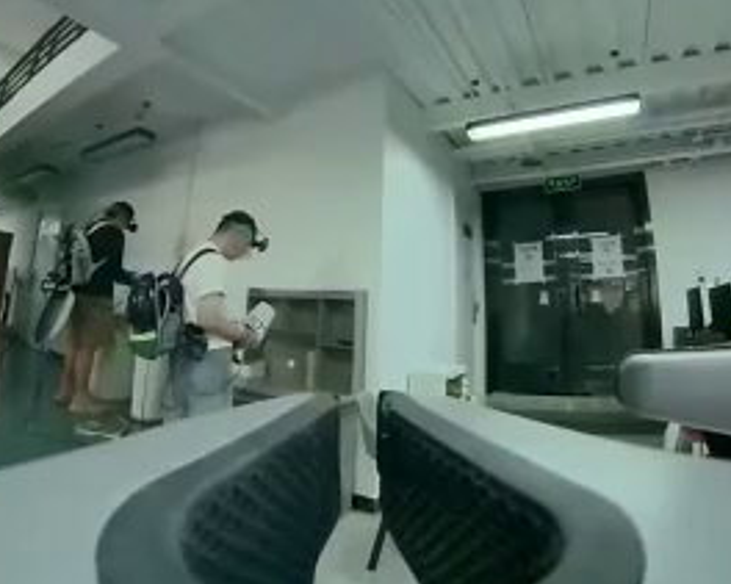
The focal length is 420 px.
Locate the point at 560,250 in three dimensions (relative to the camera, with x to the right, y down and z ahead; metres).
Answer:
(2.391, -0.443, 4.906)

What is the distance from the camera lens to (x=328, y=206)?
292.9 cm

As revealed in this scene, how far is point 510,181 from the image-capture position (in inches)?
190.58

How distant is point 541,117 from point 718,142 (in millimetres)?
2765

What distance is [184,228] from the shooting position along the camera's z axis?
3.678m

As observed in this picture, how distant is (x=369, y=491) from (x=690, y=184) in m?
4.786

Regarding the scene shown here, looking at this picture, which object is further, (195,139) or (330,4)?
(195,139)

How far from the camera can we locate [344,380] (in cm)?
261.2

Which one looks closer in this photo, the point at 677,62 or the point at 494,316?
the point at 677,62

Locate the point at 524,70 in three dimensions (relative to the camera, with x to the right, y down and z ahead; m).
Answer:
(1.273, -1.687, 2.861)

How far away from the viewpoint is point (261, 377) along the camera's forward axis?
293.9 cm

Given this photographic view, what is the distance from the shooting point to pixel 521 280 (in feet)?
16.697

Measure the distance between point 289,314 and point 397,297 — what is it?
0.744 meters

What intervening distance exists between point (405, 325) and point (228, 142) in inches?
89.47

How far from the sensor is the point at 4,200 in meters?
5.548

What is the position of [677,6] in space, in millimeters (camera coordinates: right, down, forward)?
(2077, -1735, 1954)

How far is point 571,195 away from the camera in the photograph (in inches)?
191.57

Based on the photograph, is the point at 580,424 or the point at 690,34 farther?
the point at 580,424

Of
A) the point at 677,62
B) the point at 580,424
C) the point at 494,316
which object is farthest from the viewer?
the point at 494,316

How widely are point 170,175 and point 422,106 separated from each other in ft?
8.486

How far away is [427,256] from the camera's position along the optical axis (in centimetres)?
336.4

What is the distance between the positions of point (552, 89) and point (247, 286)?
2935 millimetres

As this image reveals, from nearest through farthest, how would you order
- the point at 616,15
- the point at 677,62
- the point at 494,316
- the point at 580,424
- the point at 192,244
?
the point at 616,15
the point at 677,62
the point at 192,244
the point at 580,424
the point at 494,316
